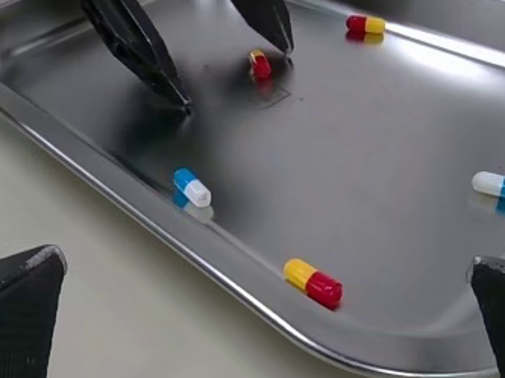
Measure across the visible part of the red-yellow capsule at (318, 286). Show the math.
Physical span ≈ 2.0 cm
Edges: (285, 267), (341, 299)
Apparent span = √((341 - 285)² + (299 - 267)²) = 64 px
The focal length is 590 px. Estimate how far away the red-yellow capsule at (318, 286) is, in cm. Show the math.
Depth = focal length · physical span / apparent span = 590 · 2.0 / 64 = 18.4 cm
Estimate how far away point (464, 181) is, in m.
0.22
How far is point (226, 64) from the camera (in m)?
0.29
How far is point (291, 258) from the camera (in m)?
0.19
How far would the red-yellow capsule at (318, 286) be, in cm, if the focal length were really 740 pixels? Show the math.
Depth = focal length · physical span / apparent span = 740 · 2.0 / 64 = 23.1 cm
